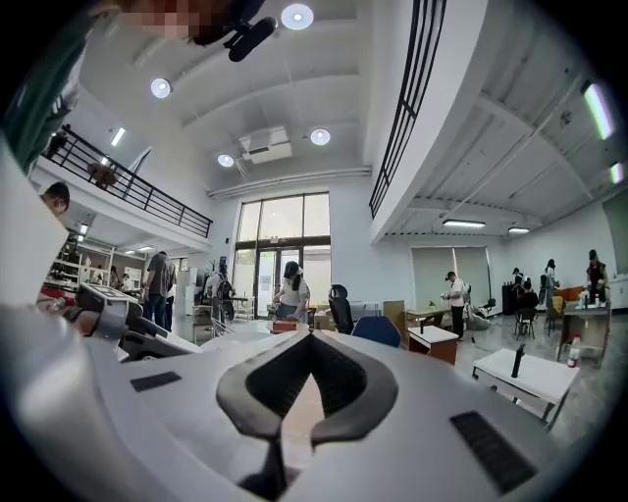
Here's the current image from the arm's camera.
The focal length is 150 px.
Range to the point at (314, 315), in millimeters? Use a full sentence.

From the viewpoint of this photo, the point at (314, 315) is 3479 millimeters away.

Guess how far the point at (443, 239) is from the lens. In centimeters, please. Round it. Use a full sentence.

From where the picture was taken, the point at (443, 239) is about 355 centimeters away.

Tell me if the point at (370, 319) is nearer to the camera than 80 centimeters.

no

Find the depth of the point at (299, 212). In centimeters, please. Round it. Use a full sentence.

From the viewpoint of this photo, the point at (299, 212) is 477 centimeters away.

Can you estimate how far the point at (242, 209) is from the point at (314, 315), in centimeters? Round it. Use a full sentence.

The distance of the point at (314, 315) from the point at (242, 209) is about 451 centimeters.

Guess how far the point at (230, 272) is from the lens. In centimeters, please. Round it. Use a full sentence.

Seen from the camera, the point at (230, 272) lies at a depth of 449 centimeters.

